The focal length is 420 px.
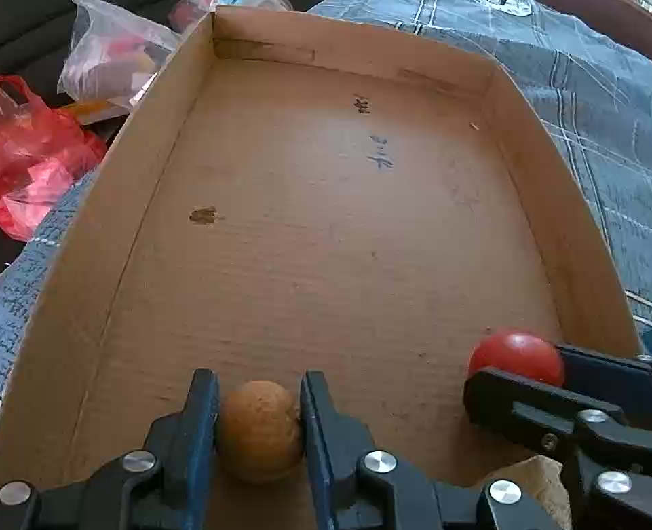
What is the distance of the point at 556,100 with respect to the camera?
0.300 m

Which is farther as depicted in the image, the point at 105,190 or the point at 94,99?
the point at 94,99

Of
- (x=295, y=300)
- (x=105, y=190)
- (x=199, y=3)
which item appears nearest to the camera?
(x=105, y=190)

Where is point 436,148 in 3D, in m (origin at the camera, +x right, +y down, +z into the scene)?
(0.064, -0.065, 0.225)

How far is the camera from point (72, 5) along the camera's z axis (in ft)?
2.205

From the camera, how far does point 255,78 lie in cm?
23.9

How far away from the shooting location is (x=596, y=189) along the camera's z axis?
0.795 ft

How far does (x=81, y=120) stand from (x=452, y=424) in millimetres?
768

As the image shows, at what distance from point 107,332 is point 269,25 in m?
0.217

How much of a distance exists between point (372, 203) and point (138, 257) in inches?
4.07

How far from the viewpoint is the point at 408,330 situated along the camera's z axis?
151 millimetres

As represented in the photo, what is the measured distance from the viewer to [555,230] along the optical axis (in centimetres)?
19.0

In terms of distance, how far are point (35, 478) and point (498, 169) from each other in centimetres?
25.6

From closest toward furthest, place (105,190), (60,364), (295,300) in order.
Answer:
(60,364) < (105,190) < (295,300)

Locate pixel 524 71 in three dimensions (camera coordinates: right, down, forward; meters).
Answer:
(0.184, -0.170, 0.317)

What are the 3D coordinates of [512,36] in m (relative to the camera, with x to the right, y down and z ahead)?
(0.227, -0.262, 0.401)

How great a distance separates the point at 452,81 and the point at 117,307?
9.96 inches

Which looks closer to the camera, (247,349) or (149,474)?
(149,474)

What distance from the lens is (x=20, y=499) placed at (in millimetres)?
53

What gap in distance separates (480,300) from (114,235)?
5.70 inches

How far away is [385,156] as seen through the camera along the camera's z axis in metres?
0.211

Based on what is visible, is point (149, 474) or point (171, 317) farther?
point (171, 317)

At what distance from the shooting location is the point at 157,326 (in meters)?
0.133
